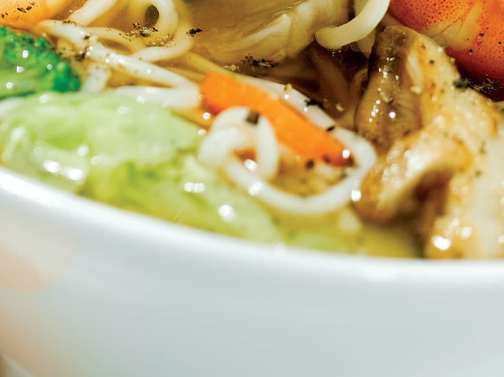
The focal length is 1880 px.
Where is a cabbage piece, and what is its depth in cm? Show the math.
Location: (126, 161)
Edges: (6, 117), (279, 232)
Size in pixels = sqrt((279 - 6)**2 + (232 - 117)**2) = 296 px
Real size ~ 4.7 cm
Distance from the camera = focal length * real size / size in pixels = 1880 * 4.7 / 296 = 29.9 cm
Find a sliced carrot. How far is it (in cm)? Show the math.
Location: (277, 115)
Edges: (204, 77), (346, 159)
Size in pixels = sqrt((346 - 204)**2 + (159 - 77)**2) = 164 px
Real size ~ 2.7 cm
Distance from the camera = focal length * real size / size in pixels = 1880 * 2.7 / 164 = 31.0 cm
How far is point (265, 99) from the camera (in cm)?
31.6
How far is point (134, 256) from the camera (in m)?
0.267
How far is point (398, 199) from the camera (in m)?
0.299
